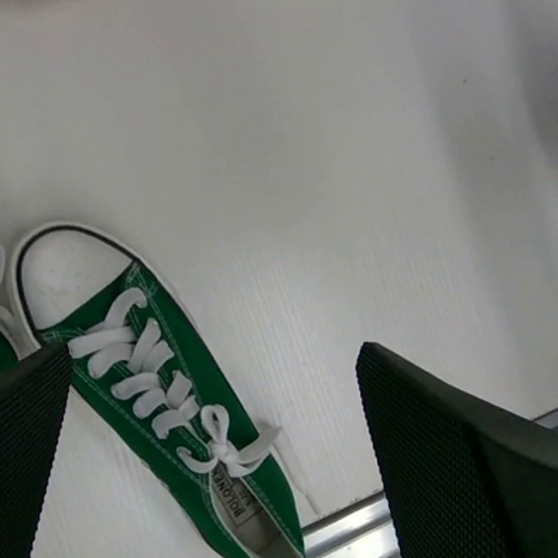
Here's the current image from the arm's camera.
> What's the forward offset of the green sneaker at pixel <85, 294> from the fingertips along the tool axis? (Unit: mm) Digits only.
123
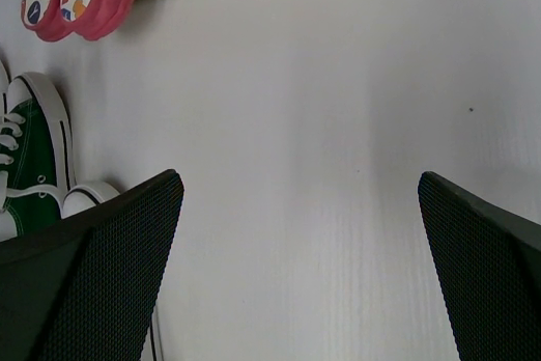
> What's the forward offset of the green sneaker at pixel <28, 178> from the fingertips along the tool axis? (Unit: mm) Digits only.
154
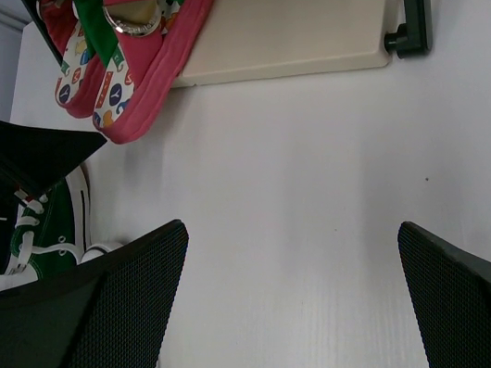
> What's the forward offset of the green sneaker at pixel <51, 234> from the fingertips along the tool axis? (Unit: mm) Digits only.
159
